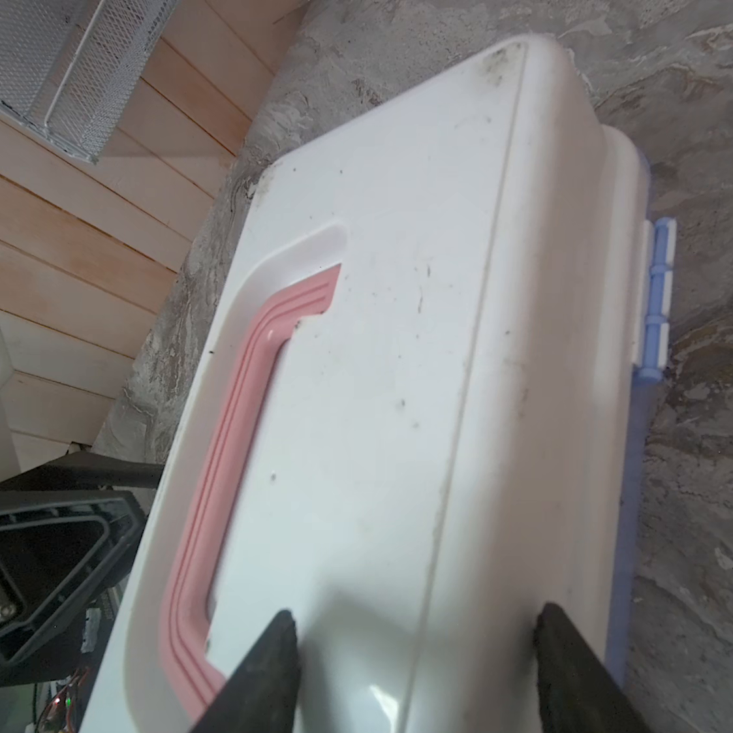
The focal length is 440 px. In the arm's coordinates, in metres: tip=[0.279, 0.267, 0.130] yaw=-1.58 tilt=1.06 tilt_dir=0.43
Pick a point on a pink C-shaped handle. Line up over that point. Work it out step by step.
Pink C-shaped handle: at (196, 678)
Where the gripper would land: (402, 634)
Gap right in the image ≈ -0.070 m
Gap up in the image ≈ -0.012 m
Image right, in the arm's axes = (cos(yaw), sin(yaw)) = (cos(-1.58), sin(-1.58)) = (-0.009, -1.000)
Image up, in the arm's axes = (-sin(yaw), cos(yaw)) = (1.000, -0.009)
Move = gap right · image right + gap up · image up = -0.070 · (-0.009, -1.000) + (-0.012) · (1.000, -0.009) = (-0.011, 0.070) m
New position = tip + move = (0.279, 0.267) + (-0.011, 0.070) = (0.268, 0.337) m
Distance to move = √((-0.011)² + 0.070²) = 0.071 m
Already lined up (within 0.02 m)? 0.071 ≥ 0.02, so no
